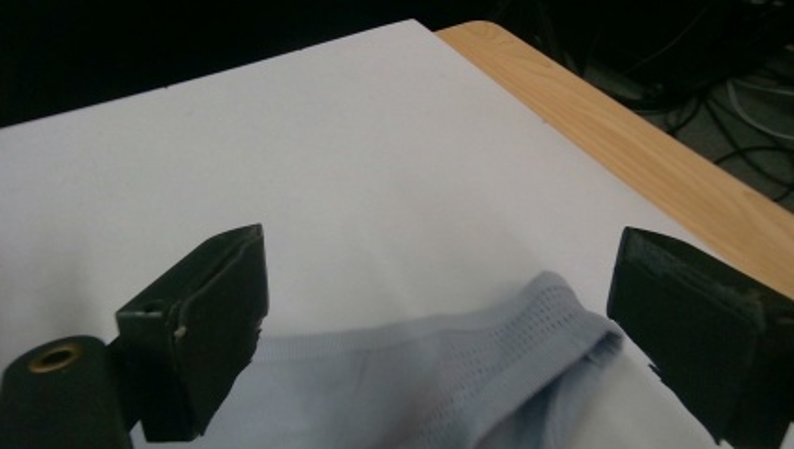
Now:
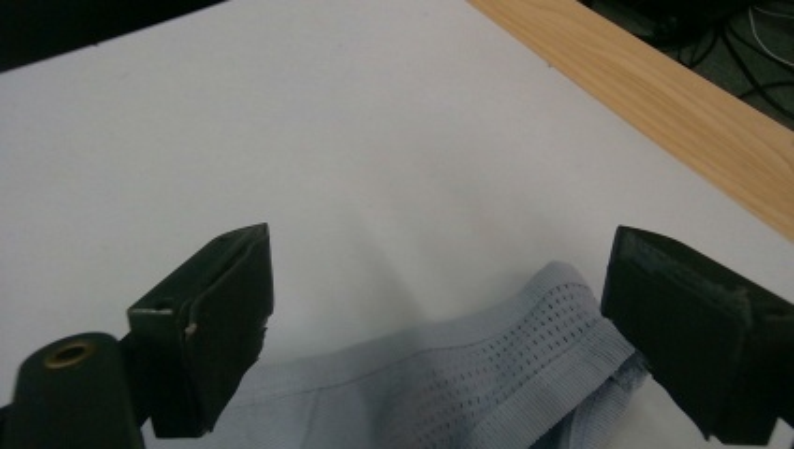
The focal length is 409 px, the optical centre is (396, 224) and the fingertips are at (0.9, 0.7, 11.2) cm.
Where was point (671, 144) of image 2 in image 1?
[644, 191]
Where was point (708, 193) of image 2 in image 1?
[672, 228]
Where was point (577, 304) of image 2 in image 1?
[564, 300]
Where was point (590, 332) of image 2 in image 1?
[574, 320]
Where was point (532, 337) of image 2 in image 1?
[528, 325]
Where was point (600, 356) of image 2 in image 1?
[579, 337]
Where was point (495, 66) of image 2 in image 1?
[498, 119]
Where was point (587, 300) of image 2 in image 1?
[571, 298]
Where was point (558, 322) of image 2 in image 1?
[549, 314]
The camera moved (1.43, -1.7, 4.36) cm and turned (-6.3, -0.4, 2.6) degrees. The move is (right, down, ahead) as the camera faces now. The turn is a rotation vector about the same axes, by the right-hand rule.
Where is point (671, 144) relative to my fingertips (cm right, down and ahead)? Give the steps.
In image 1: (644, 191)
Lens distortion: small
Corrected for the turn = (644, 191) rotated by (6.3, 0.4, -2.6) degrees = (649, 133)
Disparity in x = 649 - 671 = -22 px
Pixels from centre = 649 - 396 = 253 px
Depth = (focal length × move right - pixels from centre × move ahead) / disparity = (409 × 1.43 - 253 × 4.36) / (-22) = (584.87 - 1103.08) / (-22) = -518.21 / (-22) = 23.6 cm
Right of the camera ≈ 16.0 cm
Down from the camera ≈ -4.6 cm
Offset = (right, down, depth) - fingertips = (16.0, -4.6, 23.6) - (0.9, 0.7, 11.2) = (15.1, -5.3, 12.4) cm
If I closed now, would that point be between the fingertips? no
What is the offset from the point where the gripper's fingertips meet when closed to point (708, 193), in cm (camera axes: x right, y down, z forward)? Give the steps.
In image 1: (672, 228)
Lens distortion: small
Corrected for the turn = (672, 228) rotated by (6.3, 0.4, -2.6) degrees = (677, 170)
Disparity in x = 677 - 708 = -31 px
Pixels from centre = 677 - 396 = 281 px
Depth = (focal length × move right - pixels from centre × move ahead) / disparity = (409 × 1.43 - 281 × 4.36) / (-31) = (584.87 - 1225.16) / (-31) = -640.29 / (-31) = 20.7 cm
Right of the camera ≈ 16.0 cm
Down from the camera ≈ -1.6 cm
Offset = (right, down, depth) - fingertips = (16.0, -1.6, 20.7) - (0.9, 0.7, 11.2) = (15.1, -2.3, 9.5) cm
If I closed now, would that point be between the fingertips? no
